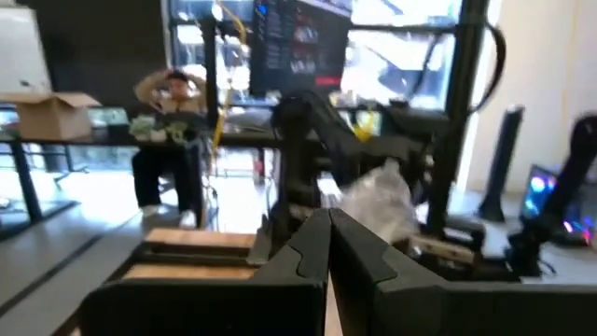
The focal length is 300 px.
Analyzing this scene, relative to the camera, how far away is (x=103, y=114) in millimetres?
2392

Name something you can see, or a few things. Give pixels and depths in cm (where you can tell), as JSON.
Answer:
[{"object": "person", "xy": [175, 90], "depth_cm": 232.0}, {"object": "clear plastic bag", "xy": [382, 202]}]

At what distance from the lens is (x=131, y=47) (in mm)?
2988

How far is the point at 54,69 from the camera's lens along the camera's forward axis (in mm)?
3016

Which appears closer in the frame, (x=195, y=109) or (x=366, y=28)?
(x=195, y=109)

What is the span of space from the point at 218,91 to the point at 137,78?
97.65 inches

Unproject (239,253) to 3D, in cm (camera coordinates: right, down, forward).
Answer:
(-16.2, 21.7, 79.1)

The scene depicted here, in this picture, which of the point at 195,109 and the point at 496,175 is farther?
the point at 496,175

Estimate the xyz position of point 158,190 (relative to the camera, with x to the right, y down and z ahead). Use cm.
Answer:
(-122.2, 17.3, 256.7)

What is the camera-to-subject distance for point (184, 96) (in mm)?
2268

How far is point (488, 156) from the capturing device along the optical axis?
112.44 inches

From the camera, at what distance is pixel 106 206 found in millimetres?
2982

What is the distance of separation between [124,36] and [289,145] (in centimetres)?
319.7

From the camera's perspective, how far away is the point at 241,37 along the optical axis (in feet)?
3.613

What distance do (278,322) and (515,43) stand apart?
321.8 cm

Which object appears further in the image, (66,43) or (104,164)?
(104,164)

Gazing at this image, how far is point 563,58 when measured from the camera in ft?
7.924

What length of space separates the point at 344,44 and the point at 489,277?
91.2cm
